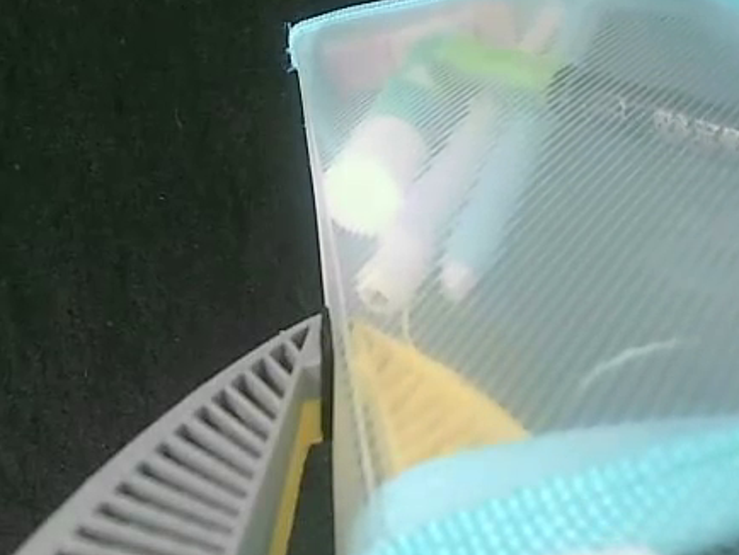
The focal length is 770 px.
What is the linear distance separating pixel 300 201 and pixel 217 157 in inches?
1.20

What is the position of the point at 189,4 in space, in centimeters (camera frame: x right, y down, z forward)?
(-5.6, -8.5, 23.9)

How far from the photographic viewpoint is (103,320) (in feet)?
0.871

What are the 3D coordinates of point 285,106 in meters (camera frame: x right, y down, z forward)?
(-0.027, -0.055, 0.246)

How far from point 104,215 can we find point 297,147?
6.8 cm

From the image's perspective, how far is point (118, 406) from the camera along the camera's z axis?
27.0 cm

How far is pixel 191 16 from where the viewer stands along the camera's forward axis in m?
0.240

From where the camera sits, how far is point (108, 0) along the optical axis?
0.786 feet

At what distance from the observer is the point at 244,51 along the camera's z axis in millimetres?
244

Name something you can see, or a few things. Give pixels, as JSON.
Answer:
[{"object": "pouch wall", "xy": [617, 208]}]

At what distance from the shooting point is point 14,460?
0.906 feet

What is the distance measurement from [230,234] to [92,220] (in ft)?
0.149

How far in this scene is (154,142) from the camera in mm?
252

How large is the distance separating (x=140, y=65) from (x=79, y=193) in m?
0.047

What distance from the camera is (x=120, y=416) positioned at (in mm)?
271
